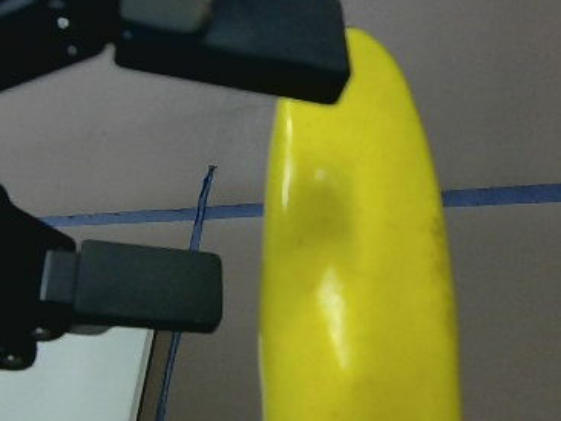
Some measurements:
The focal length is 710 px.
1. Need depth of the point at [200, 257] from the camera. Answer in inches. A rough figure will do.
9 inches.
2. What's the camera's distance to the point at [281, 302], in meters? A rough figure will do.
0.15 meters.
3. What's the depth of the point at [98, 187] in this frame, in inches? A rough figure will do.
24 inches.
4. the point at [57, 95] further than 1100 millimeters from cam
No.
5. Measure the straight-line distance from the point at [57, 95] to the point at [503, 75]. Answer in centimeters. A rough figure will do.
46 centimeters.
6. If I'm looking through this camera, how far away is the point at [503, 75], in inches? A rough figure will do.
16 inches.
